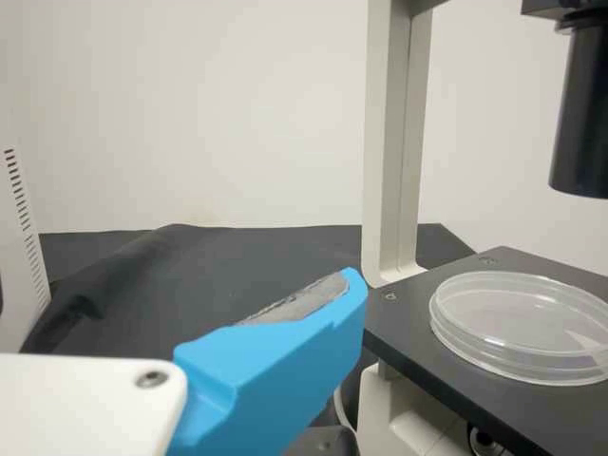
Operator: Is point <533, 304> more remote from the camera than point <446, 390>? Yes or no?
Robot: yes
Operator: From the camera, how far is the dish seen at <521, 322>, in centimetres? Reply in plain English.
Robot: About 20.5 centimetres from the camera.
Operator: What's the distance to point <588, 406> from the camera position, in centimetres? Reply in plain English.
Robot: Point <588, 406> sits about 16.4 centimetres away.
Operator: Compute the depth of point <14, 104> in camera coordinates. Report lengths in centimetres. Reply in plain English.
Robot: About 71.2 centimetres.
Operator: hey which is further back, point <392, 415> or point <584, 78>
Reply in plain English.
Robot: Probably point <392, 415>.
Operator: What depth would a depth sensor at the camera report for point <485, 402>, in centimetres? Reply in plain English.
Robot: About 17.2 centimetres from the camera.
